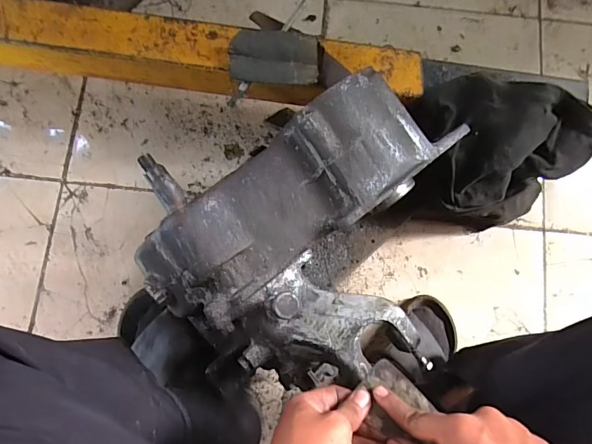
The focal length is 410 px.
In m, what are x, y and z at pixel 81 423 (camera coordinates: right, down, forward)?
(-0.162, 0.153, 0.308)

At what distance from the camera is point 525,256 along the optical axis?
0.666 metres

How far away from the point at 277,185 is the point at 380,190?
11.0cm

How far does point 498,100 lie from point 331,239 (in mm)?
286

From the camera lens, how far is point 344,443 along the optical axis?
0.308 meters

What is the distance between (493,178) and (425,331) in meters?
0.237

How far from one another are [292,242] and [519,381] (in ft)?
0.856

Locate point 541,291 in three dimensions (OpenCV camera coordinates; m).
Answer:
(0.399, 0.112, 0.660)

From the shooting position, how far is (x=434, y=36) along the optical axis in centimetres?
72.0

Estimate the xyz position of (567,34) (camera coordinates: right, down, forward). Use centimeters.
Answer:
(48.1, -33.2, 72.2)

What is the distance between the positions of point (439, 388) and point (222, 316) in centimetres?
25.1

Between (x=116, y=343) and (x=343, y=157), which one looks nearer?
(x=343, y=157)

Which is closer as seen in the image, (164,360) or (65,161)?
(164,360)

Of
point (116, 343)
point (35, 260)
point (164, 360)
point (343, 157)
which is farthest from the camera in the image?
point (35, 260)

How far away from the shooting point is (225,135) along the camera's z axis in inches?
26.90

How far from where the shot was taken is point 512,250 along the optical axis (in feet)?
2.200

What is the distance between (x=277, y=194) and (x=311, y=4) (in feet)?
1.480

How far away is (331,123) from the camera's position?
1.378ft

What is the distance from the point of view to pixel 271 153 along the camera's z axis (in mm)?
440

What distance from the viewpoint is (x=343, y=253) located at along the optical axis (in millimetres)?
602

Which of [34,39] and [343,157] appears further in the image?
[34,39]

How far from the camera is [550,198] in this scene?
680mm

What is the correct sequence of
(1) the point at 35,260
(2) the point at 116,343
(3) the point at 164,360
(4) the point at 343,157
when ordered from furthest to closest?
1. (1) the point at 35,260
2. (3) the point at 164,360
3. (2) the point at 116,343
4. (4) the point at 343,157
